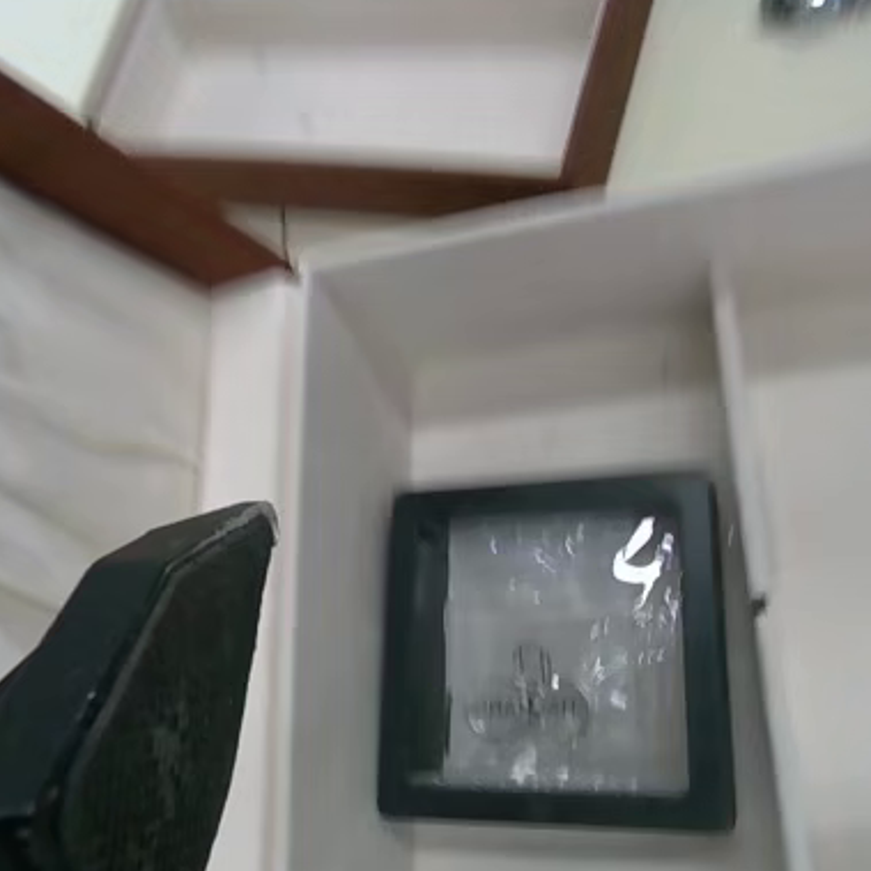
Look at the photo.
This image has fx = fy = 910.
How wide must the gripper open to fit around the case at x=557, y=646? A rough figure will do.
=> About 72 millimetres.
How far from the camera would you say the case at x=557, y=646 is? A rough figure will do.
=> About 192 millimetres.
